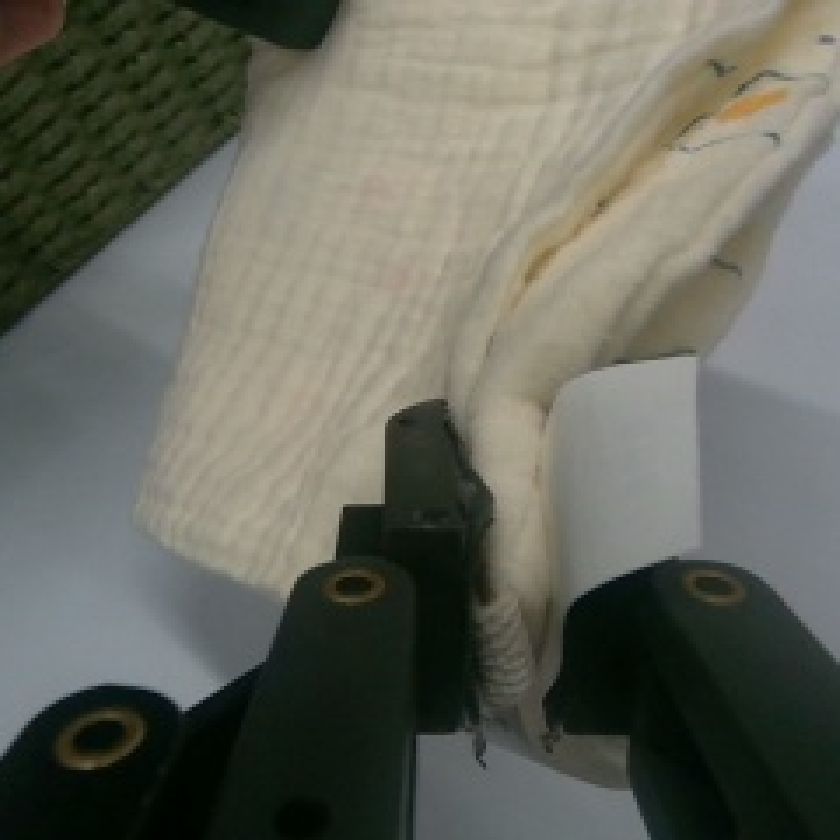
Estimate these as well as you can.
How wide is the white label at [624, 474], so I know how far to open the claw?
Answer: 0.015 m
Between the cloth at [379, 225] and the white label at [624, 474], which is further from where the shot was taken?
[A] the white label [B] the cloth
Answer: B
